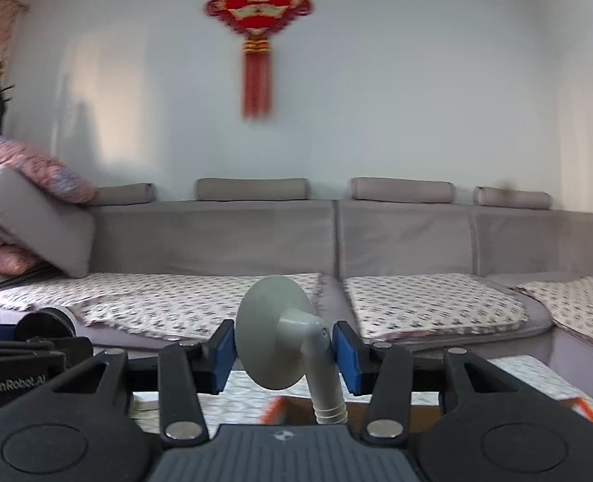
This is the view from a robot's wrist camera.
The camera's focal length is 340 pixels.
The smooth grey suction hook near x=277, y=339 is how far from the spot at pixel x=520, y=197?
[A] 1.58 m [B] 7.60 m [C] 3.47 m [D] 16.66 m

A

Which is at a greater distance from the camera, the spot at pixel x=62, y=59 or the smooth grey suction hook near x=277, y=339?
[A] the spot at pixel x=62, y=59 [B] the smooth grey suction hook near x=277, y=339

A

closer to camera: the spot at pixel x=268, y=89 or the spot at pixel x=63, y=260?
[A] the spot at pixel x=268, y=89 [B] the spot at pixel x=63, y=260

B

